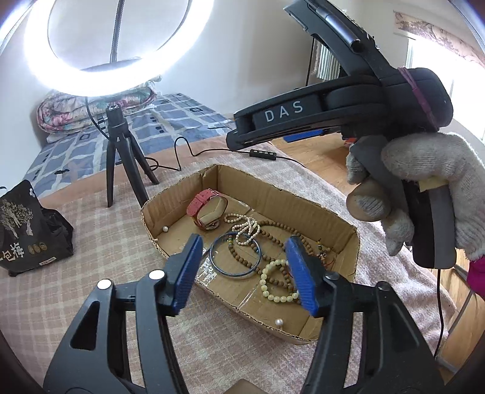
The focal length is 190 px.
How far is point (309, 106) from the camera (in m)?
0.083
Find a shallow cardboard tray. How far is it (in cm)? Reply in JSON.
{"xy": [253, 197], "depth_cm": 31.4}
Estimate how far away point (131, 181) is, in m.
0.246
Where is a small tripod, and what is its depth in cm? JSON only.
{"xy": [122, 141], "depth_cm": 22.3}
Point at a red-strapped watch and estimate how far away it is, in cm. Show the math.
Position in the image: (209, 220)
Opposite edges: (196, 225), (219, 193)
Size in pixels = √((219 − 196)² + (225 − 193)²) = 39 px
Actual size ≈ 5.6 cm
Depth = focal length × actual size ÷ size in pixels = 190 × 5.6 ÷ 39 = 27.3 cm
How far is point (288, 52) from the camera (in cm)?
159.6
